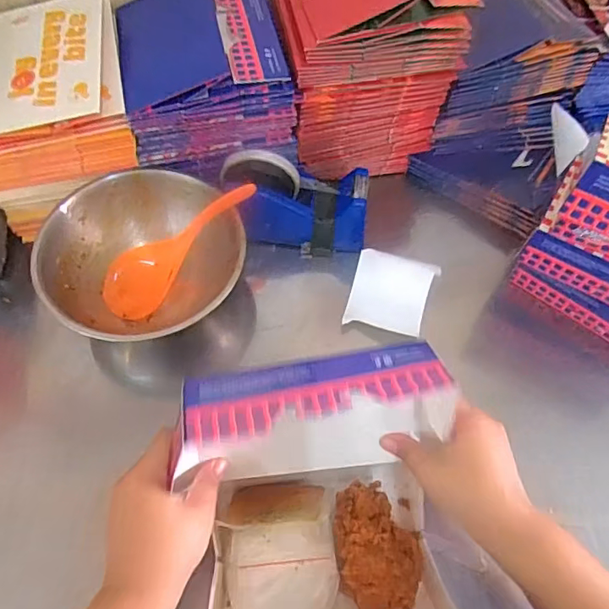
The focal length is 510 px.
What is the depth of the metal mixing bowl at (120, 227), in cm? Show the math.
Edge pixels: (31, 254), (246, 254)
True size ≈ 22.0 cm
Size in pixels = 246 − 31 = 215 px
Distance from the camera = focal length × true size ÷ size in pixels = 510 × 22.0 ÷ 215 = 52.2 cm
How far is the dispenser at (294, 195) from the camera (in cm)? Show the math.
Edge pixels: (220, 182), (366, 212)
True size ≈ 15.8 cm
Size in pixels = √((366 − 220)² + (212 − 182)²) = 149 px
Distance from the camera = focal length × true size ÷ size in pixels = 510 × 15.8 ÷ 149 = 54.1 cm
